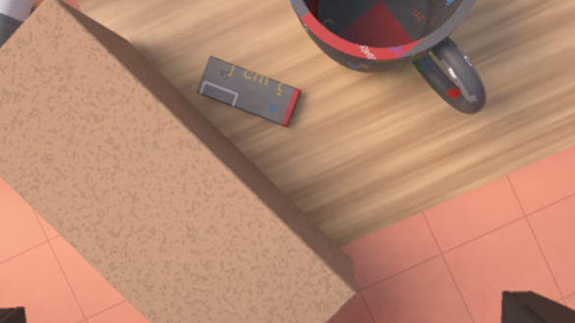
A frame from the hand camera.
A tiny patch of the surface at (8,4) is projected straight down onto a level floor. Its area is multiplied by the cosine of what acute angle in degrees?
49
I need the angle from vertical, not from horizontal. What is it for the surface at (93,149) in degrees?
90
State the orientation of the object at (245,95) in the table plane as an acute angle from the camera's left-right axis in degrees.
21
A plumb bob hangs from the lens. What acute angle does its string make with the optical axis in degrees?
6
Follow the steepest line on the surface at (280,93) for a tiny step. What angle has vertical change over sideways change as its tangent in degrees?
0
